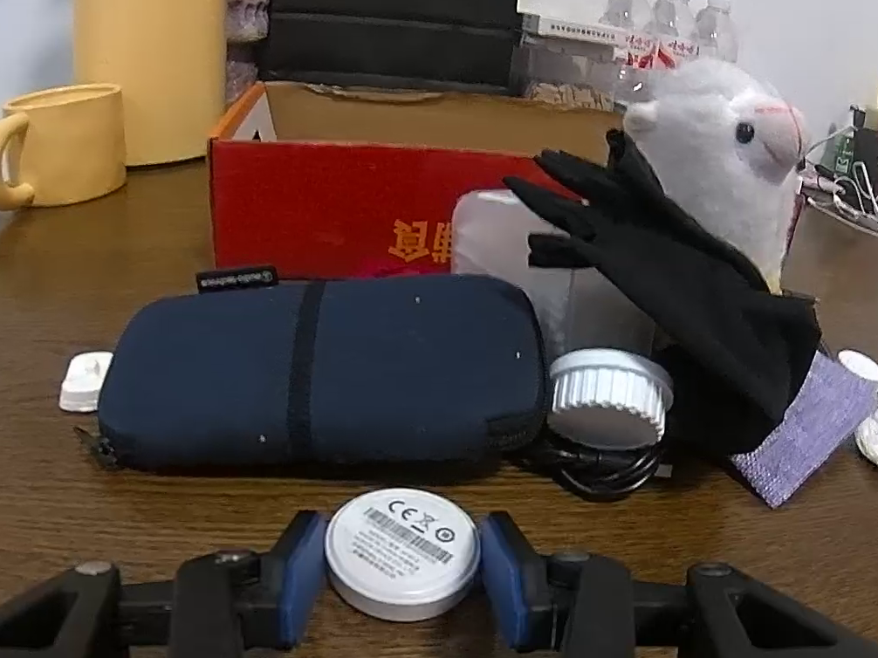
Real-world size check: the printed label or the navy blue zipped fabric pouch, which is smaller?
the printed label
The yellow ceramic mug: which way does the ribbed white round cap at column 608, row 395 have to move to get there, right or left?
left
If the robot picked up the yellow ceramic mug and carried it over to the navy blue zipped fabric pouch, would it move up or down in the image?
down
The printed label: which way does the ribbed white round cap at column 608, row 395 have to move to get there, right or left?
left
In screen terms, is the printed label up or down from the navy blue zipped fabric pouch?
down
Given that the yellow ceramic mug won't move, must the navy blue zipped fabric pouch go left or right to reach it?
left
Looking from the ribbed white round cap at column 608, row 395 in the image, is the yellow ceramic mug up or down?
up
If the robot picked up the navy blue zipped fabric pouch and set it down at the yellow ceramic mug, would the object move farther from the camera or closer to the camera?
farther
